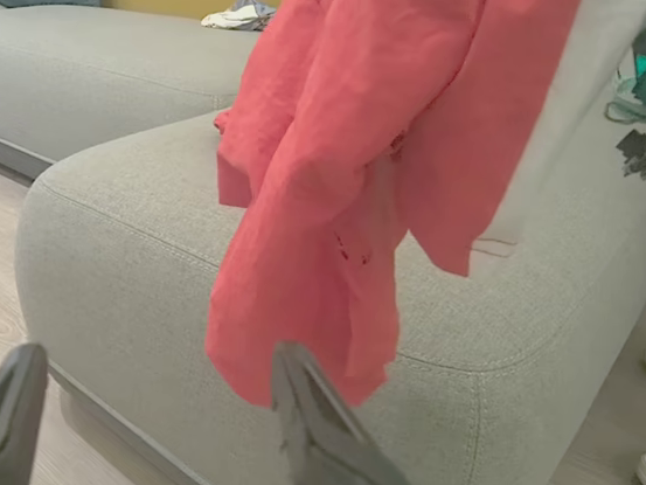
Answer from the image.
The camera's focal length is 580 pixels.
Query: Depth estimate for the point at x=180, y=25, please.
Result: Maybe 53.8 in.
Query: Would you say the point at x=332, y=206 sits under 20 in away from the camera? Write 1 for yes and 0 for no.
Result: 1
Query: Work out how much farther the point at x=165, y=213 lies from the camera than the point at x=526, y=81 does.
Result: by 12.5 in
